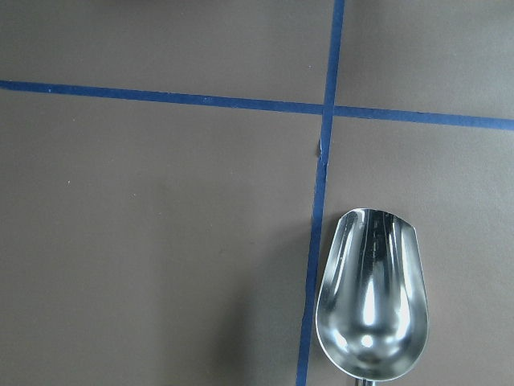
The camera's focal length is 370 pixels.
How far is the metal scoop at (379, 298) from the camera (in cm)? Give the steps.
Physical size ≈ 9.7 cm
Opposite edges: (320, 290), (427, 305)
Size in pixels = √((427 − 320)² + (305 − 290)²) = 108 px
Distance from the camera = focal length × physical size ÷ size in pixels = 370 × 9.7 ÷ 108 = 33.2 cm
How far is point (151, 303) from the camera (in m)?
0.377
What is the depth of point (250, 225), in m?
0.369
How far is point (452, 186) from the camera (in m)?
0.355
